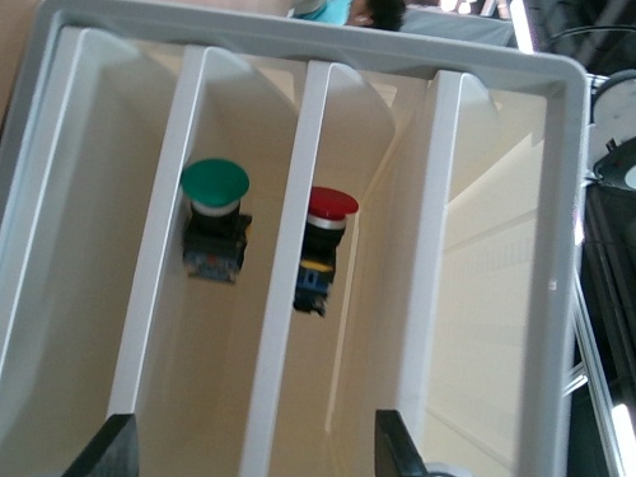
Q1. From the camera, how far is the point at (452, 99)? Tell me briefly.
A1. The point at (452, 99) has a depth from the camera of 9.7 in.

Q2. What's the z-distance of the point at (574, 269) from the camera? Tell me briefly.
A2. In this image, the depth of the point at (574, 269) is roughly 9.4 in.

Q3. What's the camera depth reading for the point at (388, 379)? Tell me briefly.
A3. The camera sees the point at (388, 379) at a depth of 9.3 in.

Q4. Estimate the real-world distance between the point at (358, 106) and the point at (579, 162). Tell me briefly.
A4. Between the point at (358, 106) and the point at (579, 162), the distance is 4.7 in.

